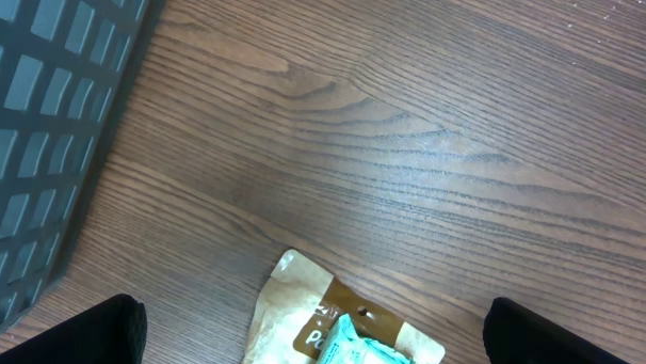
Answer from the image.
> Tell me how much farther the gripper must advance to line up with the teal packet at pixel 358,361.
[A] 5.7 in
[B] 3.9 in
[B]
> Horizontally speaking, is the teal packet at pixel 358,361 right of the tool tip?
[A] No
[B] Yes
[B]
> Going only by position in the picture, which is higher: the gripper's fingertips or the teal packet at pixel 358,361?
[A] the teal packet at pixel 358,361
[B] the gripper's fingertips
[B]
